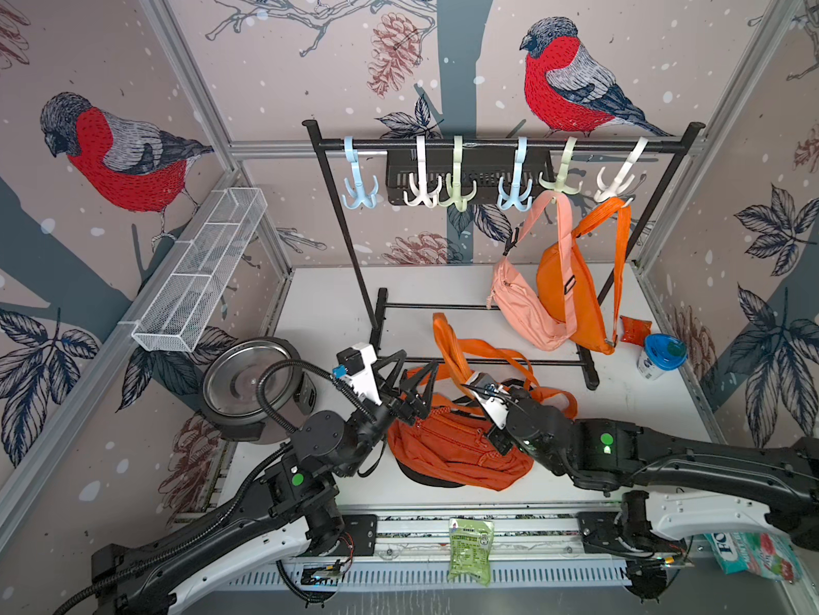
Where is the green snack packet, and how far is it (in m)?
(471, 540), 0.731 m
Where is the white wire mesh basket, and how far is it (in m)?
(208, 256), 0.825 m
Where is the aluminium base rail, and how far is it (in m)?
(535, 547), 0.735 m
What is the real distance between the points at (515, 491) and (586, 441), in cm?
32.2
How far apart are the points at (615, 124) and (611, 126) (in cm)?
1.2
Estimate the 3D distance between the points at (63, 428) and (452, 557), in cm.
65.8
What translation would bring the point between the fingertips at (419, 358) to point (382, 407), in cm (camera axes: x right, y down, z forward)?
-5.2, 6.2, -6.7
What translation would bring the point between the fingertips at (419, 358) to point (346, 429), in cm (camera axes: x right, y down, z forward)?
-8.6, 6.8, -14.5
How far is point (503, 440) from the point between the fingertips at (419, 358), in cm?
19.2
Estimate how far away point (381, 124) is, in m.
0.929
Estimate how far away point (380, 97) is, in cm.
88.6
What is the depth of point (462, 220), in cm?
116.0
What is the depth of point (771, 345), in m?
0.747
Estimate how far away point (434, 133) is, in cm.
95.7
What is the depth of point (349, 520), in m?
0.760
